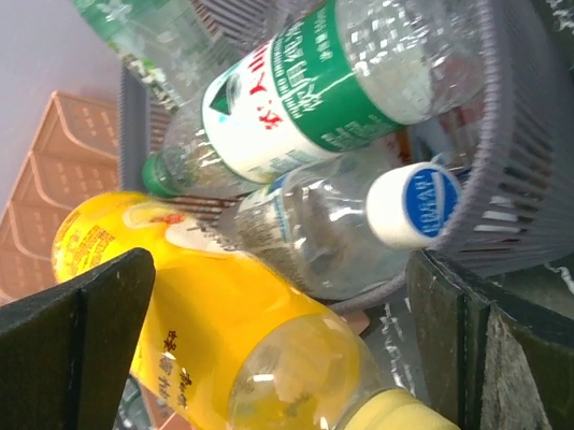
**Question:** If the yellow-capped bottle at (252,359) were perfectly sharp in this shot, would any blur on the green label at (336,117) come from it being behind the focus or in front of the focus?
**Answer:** Behind the focus

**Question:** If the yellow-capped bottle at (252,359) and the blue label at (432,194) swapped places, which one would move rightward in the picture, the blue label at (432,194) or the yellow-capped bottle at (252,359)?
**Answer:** The yellow-capped bottle

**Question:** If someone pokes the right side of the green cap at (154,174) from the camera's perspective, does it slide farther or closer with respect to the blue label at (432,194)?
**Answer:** Farther

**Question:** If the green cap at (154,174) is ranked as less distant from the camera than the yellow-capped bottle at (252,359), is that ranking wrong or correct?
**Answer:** Wrong

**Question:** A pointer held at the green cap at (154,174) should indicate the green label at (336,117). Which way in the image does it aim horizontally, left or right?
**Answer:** Right

